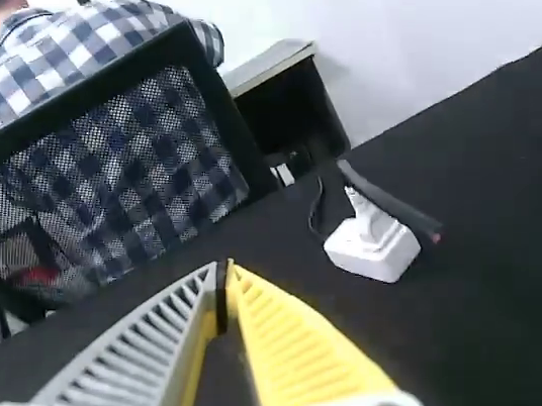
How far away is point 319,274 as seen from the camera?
0.29m

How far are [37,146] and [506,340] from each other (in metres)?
0.52

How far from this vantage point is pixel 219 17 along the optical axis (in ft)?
5.07

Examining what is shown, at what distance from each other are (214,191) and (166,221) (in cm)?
7.9

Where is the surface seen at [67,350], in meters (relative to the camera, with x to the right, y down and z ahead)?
(-0.160, 0.116, 0.354)

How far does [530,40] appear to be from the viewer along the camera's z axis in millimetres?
993

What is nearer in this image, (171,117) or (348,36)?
(171,117)

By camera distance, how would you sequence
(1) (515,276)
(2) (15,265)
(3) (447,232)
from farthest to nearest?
(2) (15,265) > (3) (447,232) > (1) (515,276)

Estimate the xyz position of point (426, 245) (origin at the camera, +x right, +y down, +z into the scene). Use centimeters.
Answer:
(8.7, 2.4, 26.5)

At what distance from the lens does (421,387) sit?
0.19m

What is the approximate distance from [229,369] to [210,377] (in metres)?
0.01

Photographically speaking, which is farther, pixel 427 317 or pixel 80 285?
pixel 80 285

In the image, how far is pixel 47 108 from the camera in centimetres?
51.2

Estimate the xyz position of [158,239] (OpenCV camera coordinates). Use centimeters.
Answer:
(-15.7, 5.1, 63.0)

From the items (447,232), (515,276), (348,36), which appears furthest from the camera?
(348,36)

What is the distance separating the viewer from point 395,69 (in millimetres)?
1386

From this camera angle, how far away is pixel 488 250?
0.24 meters

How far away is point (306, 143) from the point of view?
5.168ft

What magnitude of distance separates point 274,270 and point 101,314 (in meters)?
0.17

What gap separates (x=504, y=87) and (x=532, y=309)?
0.24 m

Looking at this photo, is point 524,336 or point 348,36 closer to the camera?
point 524,336

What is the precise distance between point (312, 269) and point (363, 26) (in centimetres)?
125.0

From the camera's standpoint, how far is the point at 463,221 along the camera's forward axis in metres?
0.27
